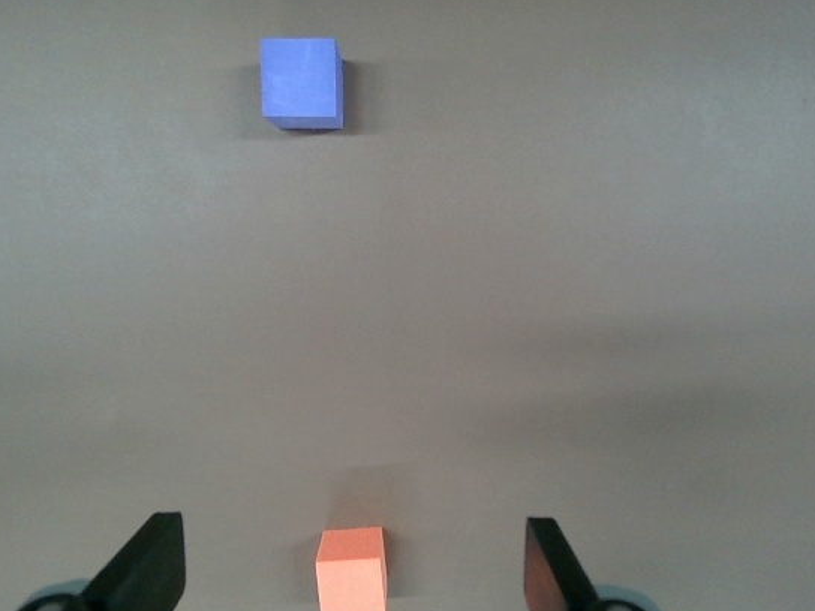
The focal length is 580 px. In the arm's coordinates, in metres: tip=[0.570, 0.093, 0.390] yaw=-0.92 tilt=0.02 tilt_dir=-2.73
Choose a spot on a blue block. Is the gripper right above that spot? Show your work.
Blue block: pixel (301, 71)
Spot straight below the gripper: (384, 324)
Gap right in the picture ~ -0.060 m
Gap up in the picture ~ 0.214 m
Picture right, in the arm's axes = (cos(yaw), sin(yaw)) = (cos(-0.92), sin(-0.92)) = (0.606, -0.796)
Picture up, in the arm's axes = (-sin(yaw), cos(yaw)) = (0.796, 0.606)
Move = gap right * picture right + gap up * picture up = -0.060 * (0.606, -0.796) + 0.214 * (0.796, 0.606) = (0.134, 0.177) m
New position = tip + move = (0.570, 0.093) + (0.134, 0.177) = (0.704, 0.270) m
Distance to move = sqrt(0.134**2 + 0.177**2) = 0.222 m
Lined up (within 0.02 m)? 0.222 >= 0.02, so no
